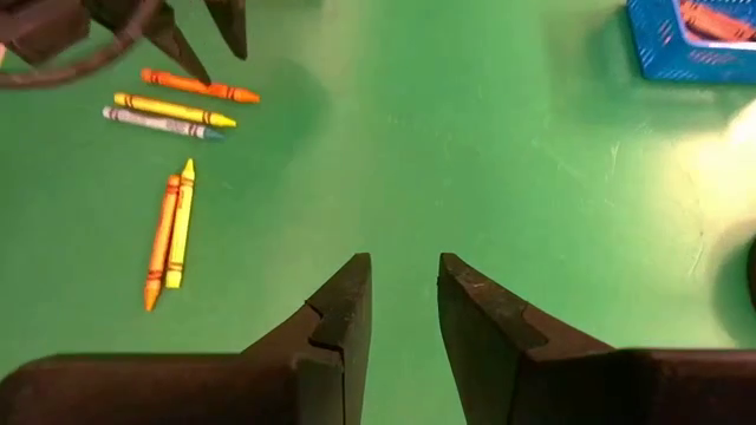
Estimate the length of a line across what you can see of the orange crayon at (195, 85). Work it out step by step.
Physical size ≈ 9.4 cm
Opposite edges: (141, 74), (259, 98)
Size in pixels = √((259 − 141)² + (98 − 74)²) = 120 px
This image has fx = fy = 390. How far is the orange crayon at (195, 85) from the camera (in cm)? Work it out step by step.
Depth = focal length × physical size ÷ size in pixels = 390 × 9.4 ÷ 120 = 30.6 cm
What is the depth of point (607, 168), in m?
0.31
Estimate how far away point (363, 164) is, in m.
0.29
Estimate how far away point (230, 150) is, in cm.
28.9
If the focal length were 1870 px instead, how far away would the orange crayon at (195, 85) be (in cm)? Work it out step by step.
Depth = focal length × physical size ÷ size in pixels = 1870 × 9.4 ÷ 120 = 146.5 cm
